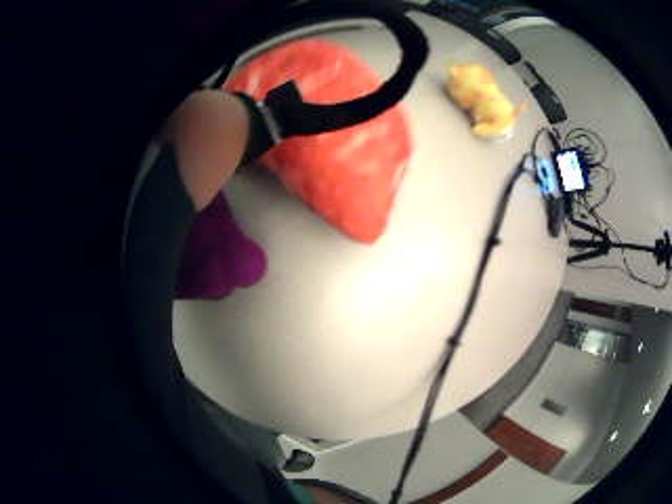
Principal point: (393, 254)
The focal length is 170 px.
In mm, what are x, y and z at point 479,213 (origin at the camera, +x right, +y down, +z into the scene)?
(105, -50, 190)

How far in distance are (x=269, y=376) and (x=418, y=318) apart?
157 millimetres

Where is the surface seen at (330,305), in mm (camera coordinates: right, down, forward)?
(-50, 41, 127)

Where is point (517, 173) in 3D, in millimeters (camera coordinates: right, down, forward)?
(215, -141, 226)

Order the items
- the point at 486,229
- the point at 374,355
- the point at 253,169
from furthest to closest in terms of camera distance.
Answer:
1. the point at 486,229
2. the point at 374,355
3. the point at 253,169

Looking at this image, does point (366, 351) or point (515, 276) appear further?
point (515, 276)

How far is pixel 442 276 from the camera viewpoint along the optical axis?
0.169m

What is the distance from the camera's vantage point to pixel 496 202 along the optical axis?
0.660 ft

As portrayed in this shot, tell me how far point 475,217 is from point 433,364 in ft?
0.587

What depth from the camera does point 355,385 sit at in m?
0.133

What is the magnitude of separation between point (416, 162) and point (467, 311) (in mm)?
174

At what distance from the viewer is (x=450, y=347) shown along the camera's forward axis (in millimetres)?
177

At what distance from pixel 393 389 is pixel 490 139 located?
14.29 inches

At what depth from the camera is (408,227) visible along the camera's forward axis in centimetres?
15.3

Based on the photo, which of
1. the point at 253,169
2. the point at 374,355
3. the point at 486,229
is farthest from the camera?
the point at 486,229

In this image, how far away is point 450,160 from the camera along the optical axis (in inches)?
6.72

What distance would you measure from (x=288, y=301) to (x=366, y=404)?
0.447ft

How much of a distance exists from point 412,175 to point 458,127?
11.5 centimetres

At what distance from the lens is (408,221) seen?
0.153 metres

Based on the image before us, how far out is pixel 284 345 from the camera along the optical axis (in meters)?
0.110

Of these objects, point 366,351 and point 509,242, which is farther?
point 509,242

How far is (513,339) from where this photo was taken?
9.34 inches

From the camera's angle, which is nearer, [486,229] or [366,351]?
[366,351]
